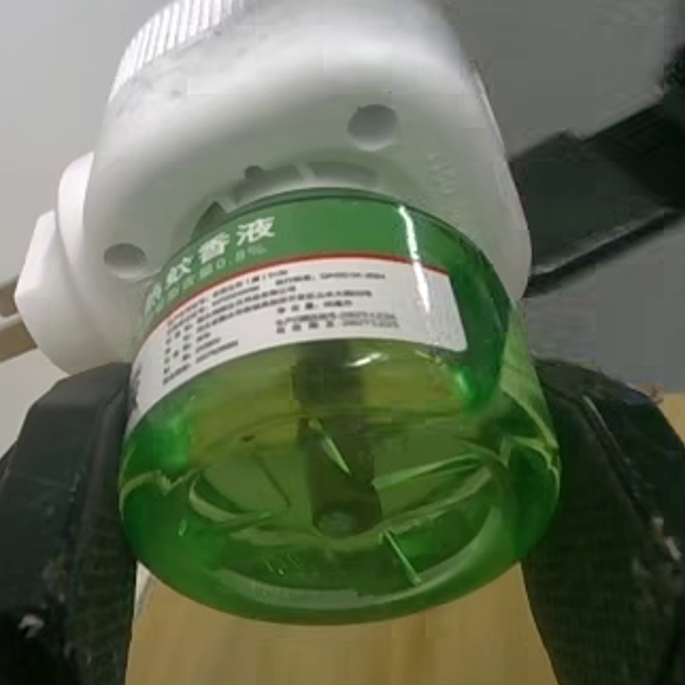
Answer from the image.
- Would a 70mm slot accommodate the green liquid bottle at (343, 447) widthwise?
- yes
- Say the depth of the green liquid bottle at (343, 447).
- 70mm
